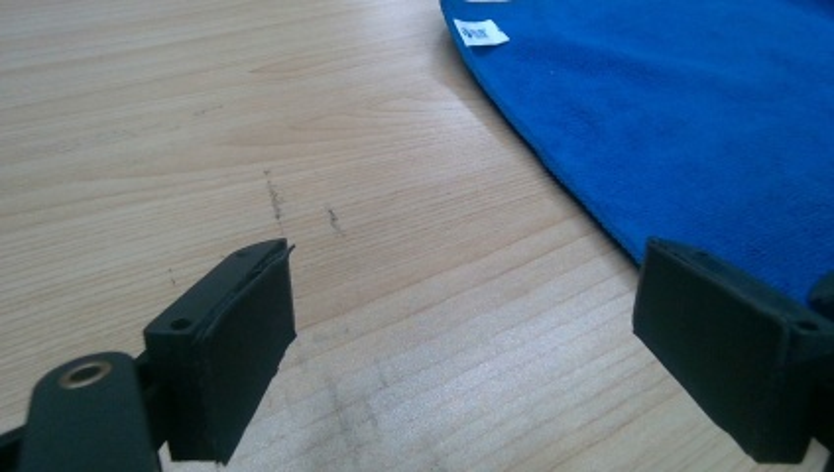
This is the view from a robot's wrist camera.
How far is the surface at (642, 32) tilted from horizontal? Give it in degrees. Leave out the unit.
1

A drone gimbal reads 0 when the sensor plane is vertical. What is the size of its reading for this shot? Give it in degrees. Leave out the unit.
54

